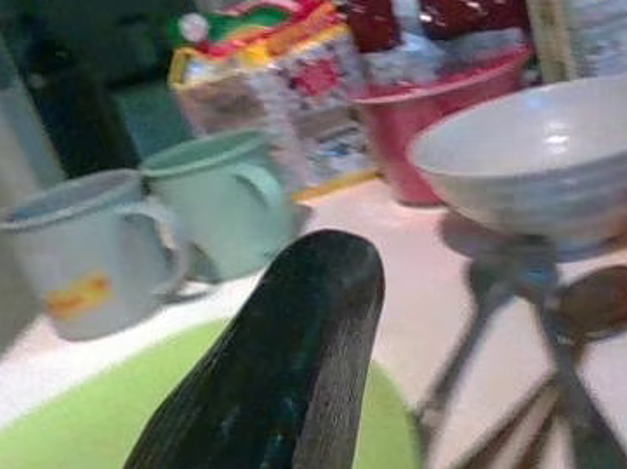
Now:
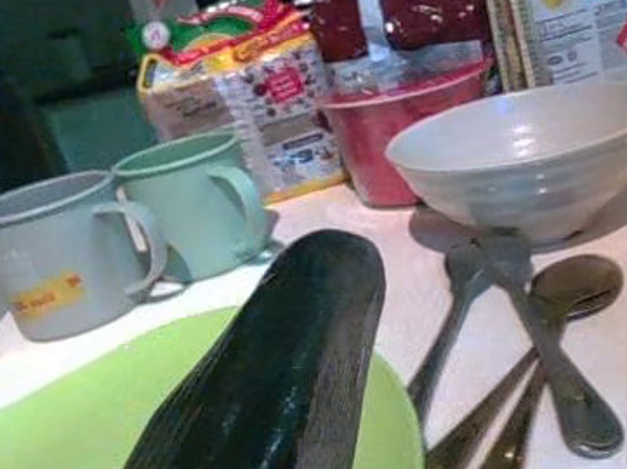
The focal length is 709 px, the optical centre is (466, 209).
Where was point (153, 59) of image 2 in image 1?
[187, 54]
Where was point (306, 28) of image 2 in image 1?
[341, 18]
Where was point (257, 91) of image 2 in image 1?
[291, 84]
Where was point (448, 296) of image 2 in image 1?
[469, 309]
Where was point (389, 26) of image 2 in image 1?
[425, 15]
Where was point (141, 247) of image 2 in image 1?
[167, 248]
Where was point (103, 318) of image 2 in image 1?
[131, 319]
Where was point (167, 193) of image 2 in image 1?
[193, 193]
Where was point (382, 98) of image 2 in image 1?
[413, 92]
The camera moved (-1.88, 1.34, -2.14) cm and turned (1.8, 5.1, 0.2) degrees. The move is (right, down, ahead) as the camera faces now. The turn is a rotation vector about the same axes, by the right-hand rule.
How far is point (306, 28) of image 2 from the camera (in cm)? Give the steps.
In image 1: (341, 18)
Lens distortion: small
Corrected for the turn = (341, 18) rotated by (-1.8, -5.1, -0.2) degrees = (275, 39)
Shift in x = 275 − 306 = -31 px
Pixels from centre = 275 − 466 = -191 px
Depth = (focal length × move right − pixels from centre × move ahead) ÷ shift = (709 × (-1.88) − (-191) × (-2.14)) ÷ (-31) = (-1332.92 − 408.74) ÷ (-31) = -1741.66 ÷ (-31) = 56.2 cm
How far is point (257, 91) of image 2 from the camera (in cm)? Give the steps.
In image 1: (291, 84)
Lens distortion: small
Corrected for the turn = (291, 84) rotated by (-1.8, -5.1, -0.2) degrees = (223, 105)
Shift in x = 223 − 257 = -34 px
Pixels from centre = 223 − 466 = -243 px
Depth = (focal length × move right − pixels from centre × move ahead) ÷ shift = (709 × (-1.88) − (-243) × (-2.14)) ÷ (-34) = (-1332.92 − 520.02) ÷ (-34) = -1852.94 ÷ (-34) = 54.5 cm
